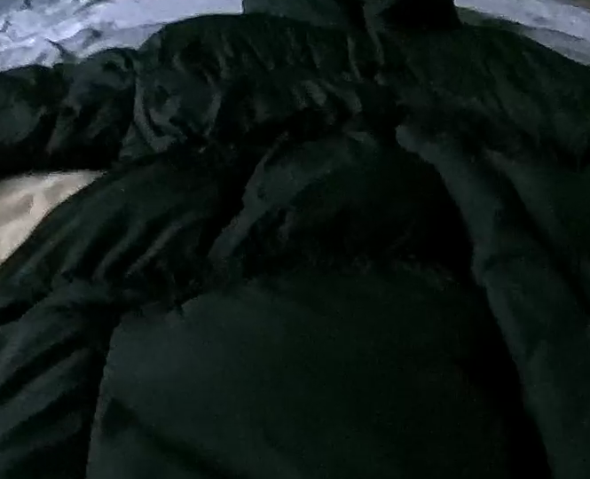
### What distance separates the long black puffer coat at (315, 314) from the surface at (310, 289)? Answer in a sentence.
The surface at (310, 289) lies at a distance from the long black puffer coat at (315, 314) of about 0.017 m.

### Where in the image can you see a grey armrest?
This image doesn't seem to have a grey armrest in it.

